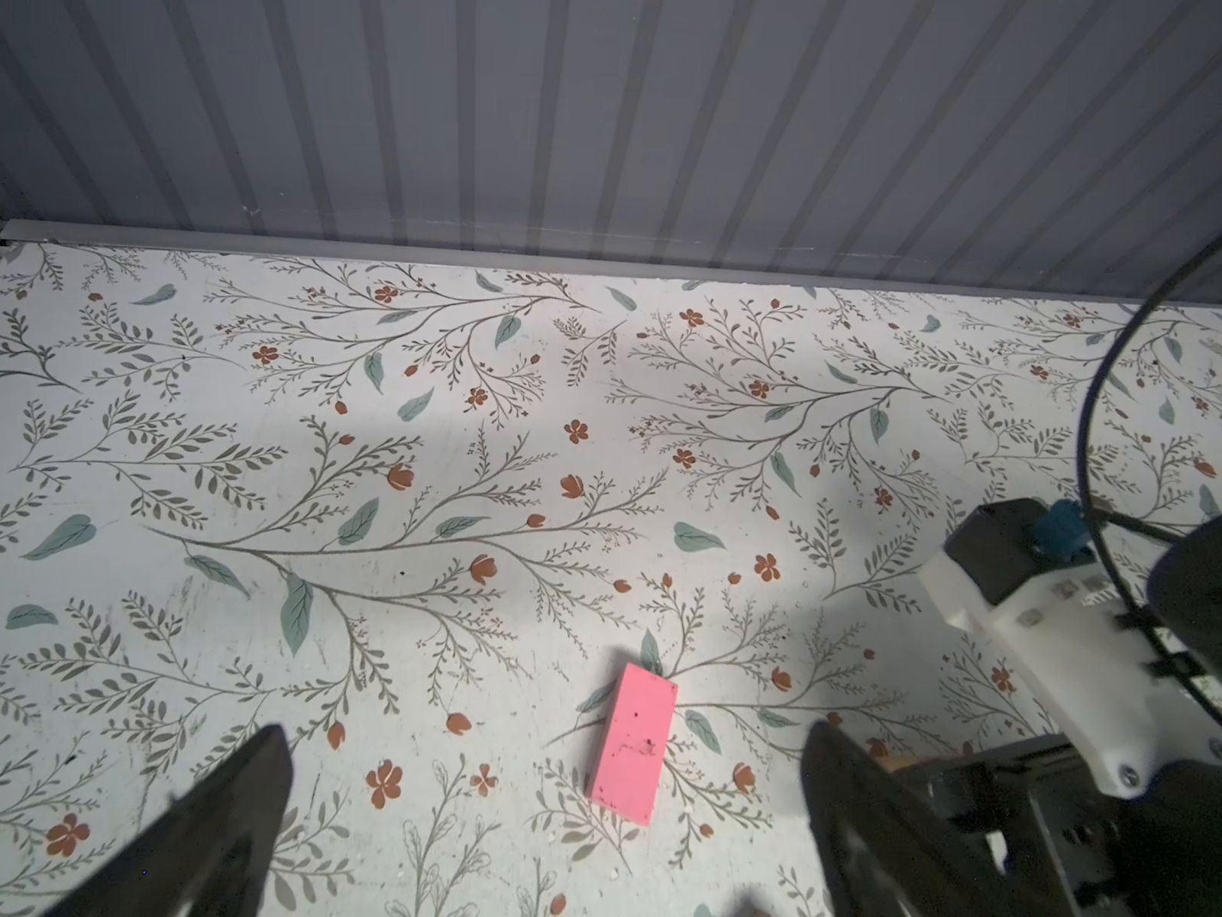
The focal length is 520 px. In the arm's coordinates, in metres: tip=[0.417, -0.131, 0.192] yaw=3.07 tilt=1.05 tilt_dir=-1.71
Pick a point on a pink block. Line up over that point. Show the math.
Pink block: pixel (628, 772)
Spot straight below the gripper: (500, 798)
Error right in the picture: about 0.058 m
Error up in the picture: about 0.009 m
Picture right, in the arm's axes = (cos(yaw), sin(yaw)) = (cos(3.07), sin(3.07)) = (-0.997, 0.072)
Picture up, in the arm's axes = (-sin(yaw), cos(yaw)) = (-0.072, -0.997)
Move = error right * picture right + error up * picture up = 0.058 * (-0.997, 0.072) + 0.009 * (-0.072, -0.997) = (-0.058, -0.005) m
Goal = tip + move = (0.417, -0.131) + (-0.058, -0.005) = (0.359, -0.136) m
Distance to move = sqrt((-0.058)^2 + (-0.005)^2) = 0.058 m
Lined up before the move (within 0.02 m)? 0.058 >= 0.02, so no
